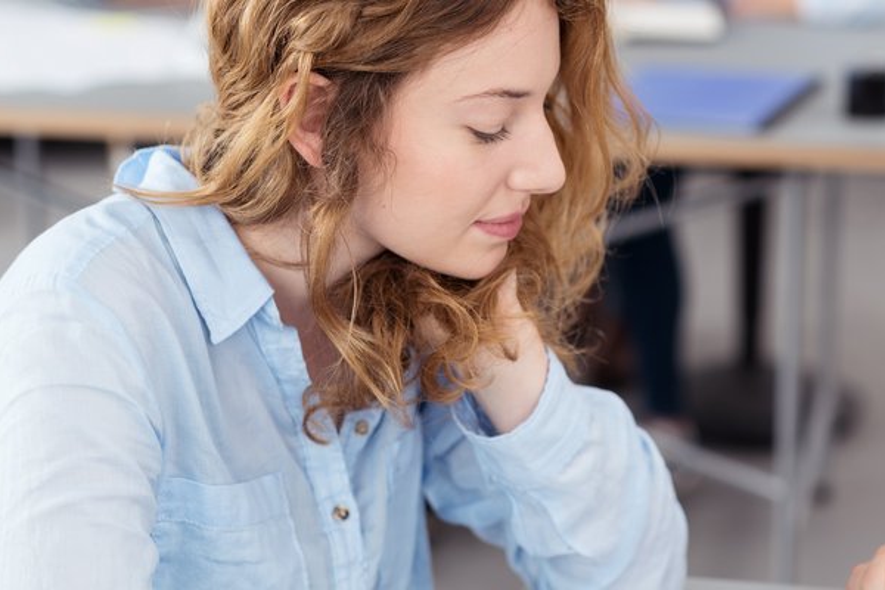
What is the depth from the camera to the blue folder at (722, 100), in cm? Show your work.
Opposite edges: (628, 78), (814, 88)
True size parallel to the image plane ≈ 24.1 cm
Size in pixels = √((814 − 628)² + (88 − 78)²) = 186 px
Focal length ≈ 1860 px
Depth = focal length × true size / size in pixels = 1860 × 24.1 / 186 = 241.0 cm
